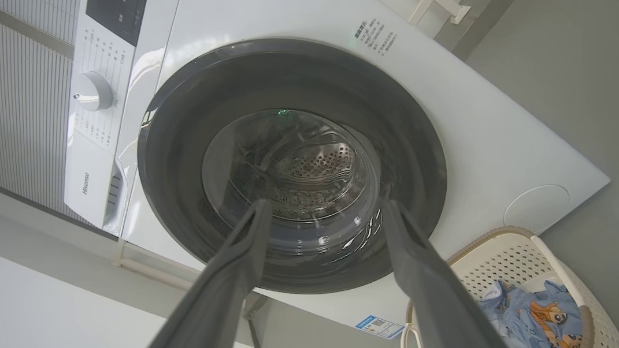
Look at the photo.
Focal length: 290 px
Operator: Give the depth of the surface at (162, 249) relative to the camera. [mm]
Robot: 590
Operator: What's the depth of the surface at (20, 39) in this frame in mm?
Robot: 1278
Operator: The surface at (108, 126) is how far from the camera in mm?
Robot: 460
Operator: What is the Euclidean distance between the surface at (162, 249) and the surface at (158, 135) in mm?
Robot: 288
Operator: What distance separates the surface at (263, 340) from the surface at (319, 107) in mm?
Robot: 1665
